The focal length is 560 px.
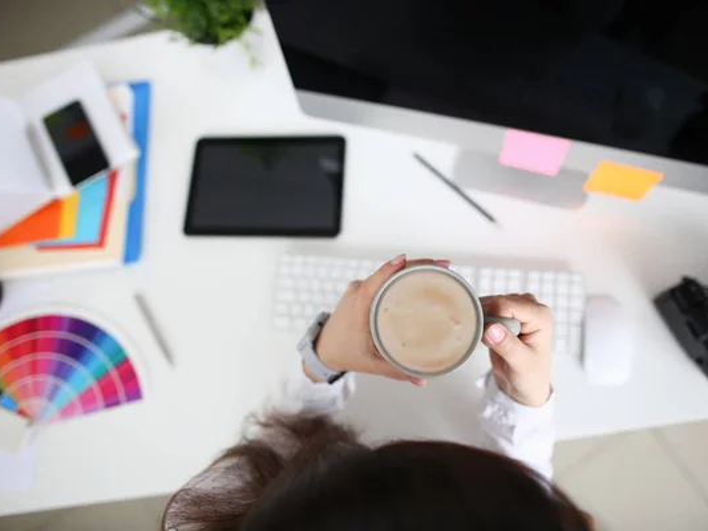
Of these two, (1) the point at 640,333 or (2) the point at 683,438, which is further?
(2) the point at 683,438

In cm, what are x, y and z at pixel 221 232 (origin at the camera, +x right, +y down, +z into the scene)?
(-19, -5, 82)

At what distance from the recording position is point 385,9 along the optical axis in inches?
22.3

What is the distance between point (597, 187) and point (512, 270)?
0.52 ft

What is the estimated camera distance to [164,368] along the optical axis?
30.7 inches

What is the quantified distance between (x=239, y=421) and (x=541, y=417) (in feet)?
1.28

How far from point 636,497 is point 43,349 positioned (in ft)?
3.49

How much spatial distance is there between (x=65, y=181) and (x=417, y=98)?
56 centimetres

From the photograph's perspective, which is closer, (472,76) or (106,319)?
(472,76)

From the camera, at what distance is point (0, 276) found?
84 cm

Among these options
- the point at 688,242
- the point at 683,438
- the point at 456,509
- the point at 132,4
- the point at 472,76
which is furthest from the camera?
the point at 132,4

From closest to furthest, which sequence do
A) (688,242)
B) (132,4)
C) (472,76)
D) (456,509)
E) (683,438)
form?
1. (456,509)
2. (472,76)
3. (688,242)
4. (683,438)
5. (132,4)

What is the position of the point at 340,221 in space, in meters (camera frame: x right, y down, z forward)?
(-0.02, -0.06, 0.81)

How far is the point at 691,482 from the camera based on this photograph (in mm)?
1042

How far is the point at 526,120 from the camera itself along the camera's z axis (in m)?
0.64

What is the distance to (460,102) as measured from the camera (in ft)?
2.15

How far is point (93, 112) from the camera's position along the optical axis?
89 centimetres

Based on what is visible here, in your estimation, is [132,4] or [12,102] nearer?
[12,102]

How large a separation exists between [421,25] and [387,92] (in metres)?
0.11

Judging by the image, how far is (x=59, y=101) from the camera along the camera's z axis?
899mm

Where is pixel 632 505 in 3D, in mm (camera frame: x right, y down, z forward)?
(532, 457, 1051)

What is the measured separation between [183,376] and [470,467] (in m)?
0.46

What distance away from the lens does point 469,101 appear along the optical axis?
2.13 ft
